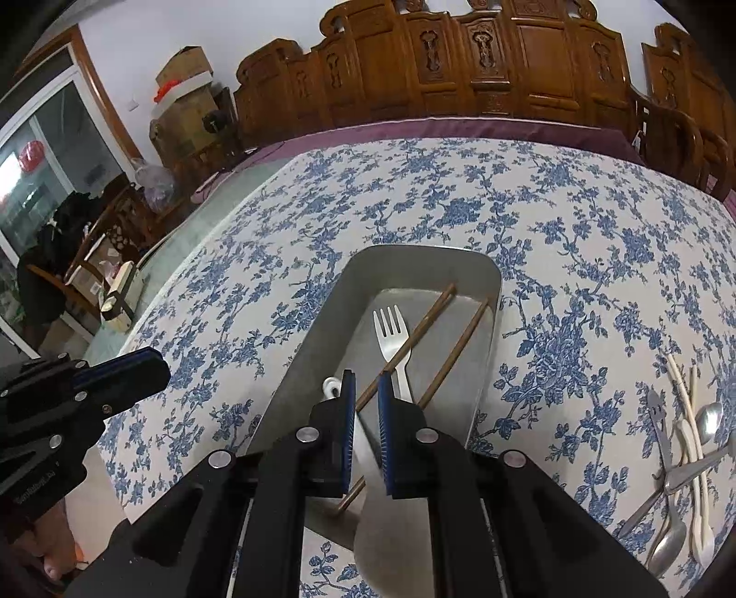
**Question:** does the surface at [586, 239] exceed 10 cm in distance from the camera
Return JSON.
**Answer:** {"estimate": true}

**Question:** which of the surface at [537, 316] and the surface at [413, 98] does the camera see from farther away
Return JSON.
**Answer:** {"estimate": "surface at [413, 98]"}

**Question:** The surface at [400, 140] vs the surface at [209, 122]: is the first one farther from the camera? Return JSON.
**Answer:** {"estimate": false}

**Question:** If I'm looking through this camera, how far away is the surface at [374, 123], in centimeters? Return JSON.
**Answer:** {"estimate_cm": 104.1}

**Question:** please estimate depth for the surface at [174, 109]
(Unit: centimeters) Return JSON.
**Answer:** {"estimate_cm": 110.9}

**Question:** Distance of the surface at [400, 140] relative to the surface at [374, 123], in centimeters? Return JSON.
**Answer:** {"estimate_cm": 68.8}

